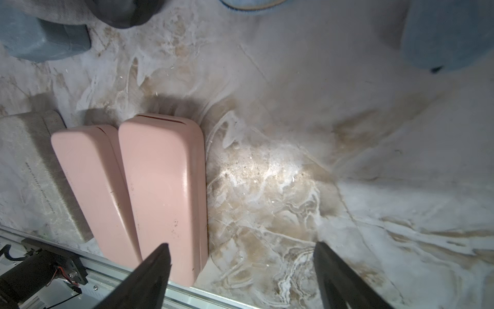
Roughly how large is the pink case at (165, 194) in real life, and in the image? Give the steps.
Real size ≈ 16.2 cm
Edge pixels: (159, 114), (172, 280)
Size in the image = √((172 - 159)² + (280 - 114)²) = 167 px
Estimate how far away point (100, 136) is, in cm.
16.4
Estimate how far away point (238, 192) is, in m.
0.158
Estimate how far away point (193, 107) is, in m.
0.144
